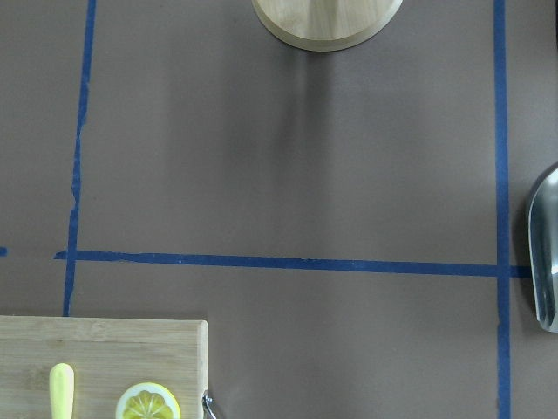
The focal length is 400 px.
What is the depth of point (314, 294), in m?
0.367
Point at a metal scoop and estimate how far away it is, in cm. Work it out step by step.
Location: (543, 202)
Opposite edges: (542, 174), (542, 327)
Span in the image = 327 − 174 = 153 px
Physical span ≈ 12.6 cm
Depth = focal length × physical span ÷ span in the image = 400 × 12.6 ÷ 153 = 32.9 cm
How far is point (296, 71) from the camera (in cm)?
38.7
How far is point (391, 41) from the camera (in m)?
0.377
